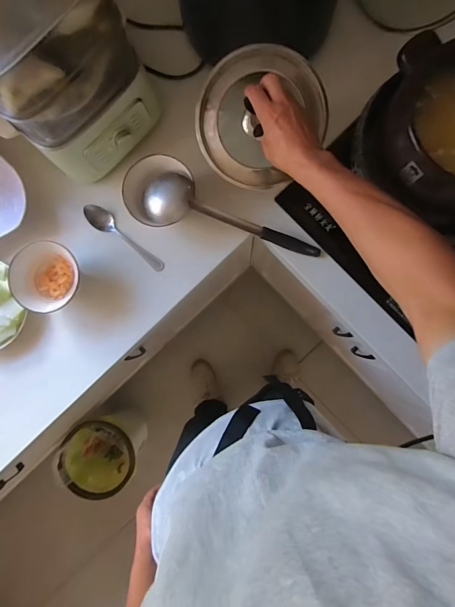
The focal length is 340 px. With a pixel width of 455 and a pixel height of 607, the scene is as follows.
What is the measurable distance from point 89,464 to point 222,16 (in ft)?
4.196

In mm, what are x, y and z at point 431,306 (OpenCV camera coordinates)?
(193, 2, 321)

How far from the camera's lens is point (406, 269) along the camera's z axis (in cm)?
34.5

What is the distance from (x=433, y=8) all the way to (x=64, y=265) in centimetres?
83.0

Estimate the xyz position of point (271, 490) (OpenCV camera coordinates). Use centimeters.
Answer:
(4.4, 18.7, 34.0)

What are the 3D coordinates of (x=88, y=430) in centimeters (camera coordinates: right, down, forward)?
(-45.9, 41.7, 112.1)

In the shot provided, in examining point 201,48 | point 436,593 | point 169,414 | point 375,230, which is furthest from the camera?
point 169,414

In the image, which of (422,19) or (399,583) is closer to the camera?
(399,583)

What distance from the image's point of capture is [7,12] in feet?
1.240

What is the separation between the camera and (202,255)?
634 mm

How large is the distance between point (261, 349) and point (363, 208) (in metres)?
1.108

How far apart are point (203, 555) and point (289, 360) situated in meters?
1.069

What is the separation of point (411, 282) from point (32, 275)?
58.7 centimetres

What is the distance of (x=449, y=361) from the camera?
261 millimetres

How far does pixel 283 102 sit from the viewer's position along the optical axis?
1.437 feet

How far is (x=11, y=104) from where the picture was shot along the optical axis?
0.454 m

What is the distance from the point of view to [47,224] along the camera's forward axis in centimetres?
63.4

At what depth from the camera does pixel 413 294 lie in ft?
1.109

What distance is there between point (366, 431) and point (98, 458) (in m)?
0.977

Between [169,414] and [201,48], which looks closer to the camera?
[201,48]

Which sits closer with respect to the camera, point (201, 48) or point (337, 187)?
point (337, 187)

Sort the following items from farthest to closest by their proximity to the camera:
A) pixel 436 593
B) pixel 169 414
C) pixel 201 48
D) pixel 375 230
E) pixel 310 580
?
1. pixel 169 414
2. pixel 201 48
3. pixel 375 230
4. pixel 310 580
5. pixel 436 593

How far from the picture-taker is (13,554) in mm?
1270
